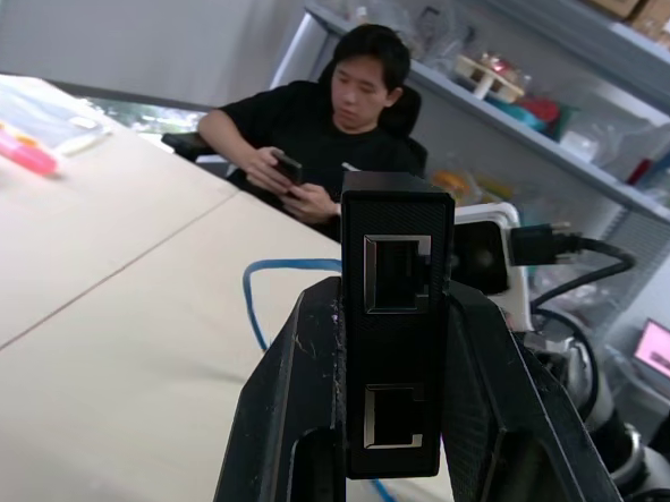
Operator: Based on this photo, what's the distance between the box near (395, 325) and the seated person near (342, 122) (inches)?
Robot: 45.3
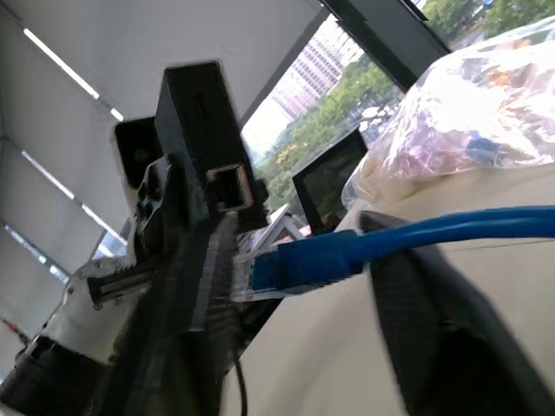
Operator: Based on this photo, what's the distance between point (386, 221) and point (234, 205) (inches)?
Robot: 2.1
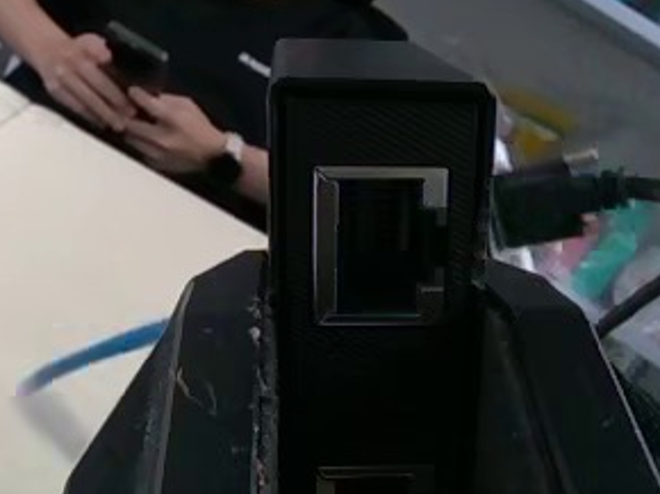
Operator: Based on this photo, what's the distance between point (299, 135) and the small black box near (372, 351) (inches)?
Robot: 0.8
